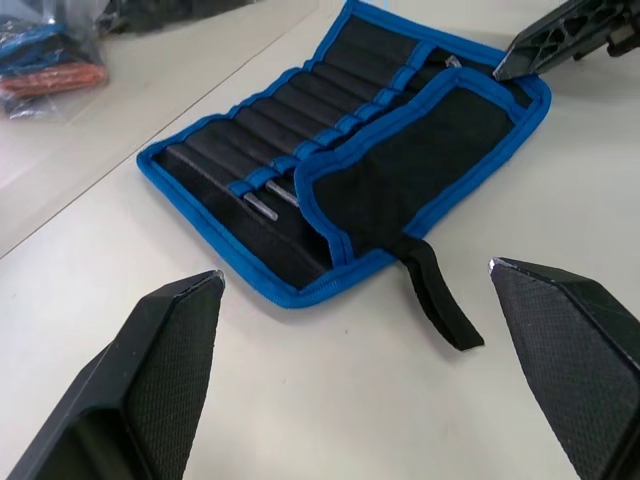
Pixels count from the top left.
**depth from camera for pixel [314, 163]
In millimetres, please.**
214 millimetres

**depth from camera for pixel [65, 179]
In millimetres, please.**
254 millimetres

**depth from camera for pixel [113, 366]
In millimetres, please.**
61 millimetres

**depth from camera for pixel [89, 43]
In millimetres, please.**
325 millimetres

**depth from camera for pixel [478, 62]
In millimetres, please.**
264 millimetres

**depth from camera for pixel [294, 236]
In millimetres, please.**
199 millimetres

